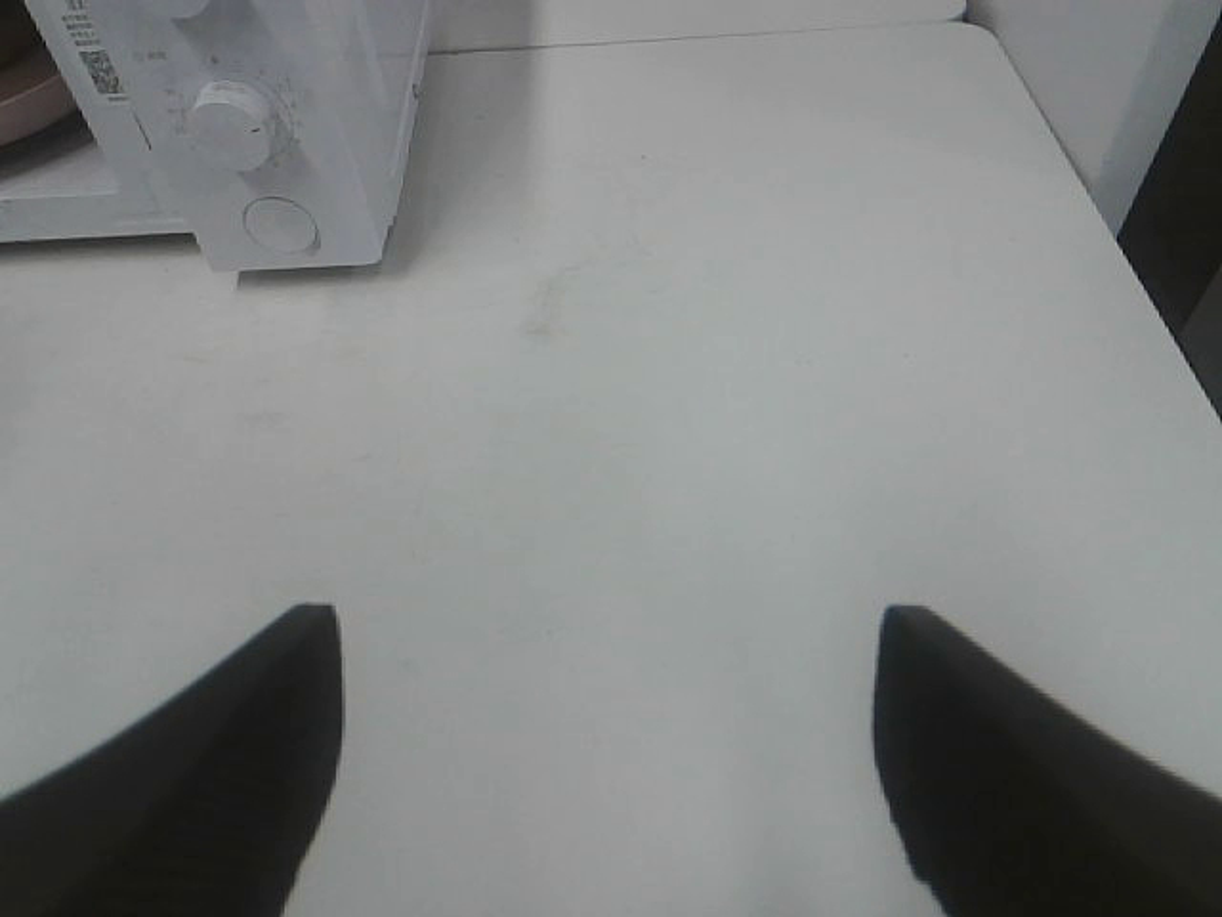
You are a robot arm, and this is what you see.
What's the camera depth reading for the round white knob at (235, 125), in inches? Return JSON. -> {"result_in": 17.0}
How broad is the round button at (281, 224), in inches? Return JSON. -> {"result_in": 1.4}
Please give distance of the round button at (281, 224) from the round white knob at (235, 125). Use inches. Return JSON. -> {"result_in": 2.8}
What's the z-distance of the round button at (281, 224) from the camera, in inches? Return JSON. -> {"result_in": 19.5}
